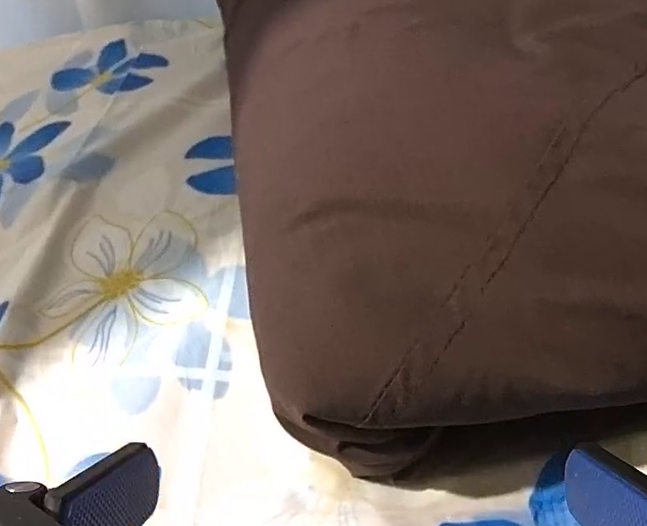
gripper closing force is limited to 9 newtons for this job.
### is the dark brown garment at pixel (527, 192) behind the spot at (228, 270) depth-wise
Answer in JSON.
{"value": false}

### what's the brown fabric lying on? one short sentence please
it's lying on a light sheet with a flower print.

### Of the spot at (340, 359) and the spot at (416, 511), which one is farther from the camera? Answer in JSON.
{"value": "spot at (416, 511)"}

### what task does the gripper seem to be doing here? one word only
folding

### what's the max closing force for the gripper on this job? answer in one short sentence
the closing force is limited to 9 newtons.

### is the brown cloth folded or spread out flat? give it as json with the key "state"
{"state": "folded"}

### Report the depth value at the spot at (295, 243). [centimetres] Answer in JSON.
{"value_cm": 22.1}

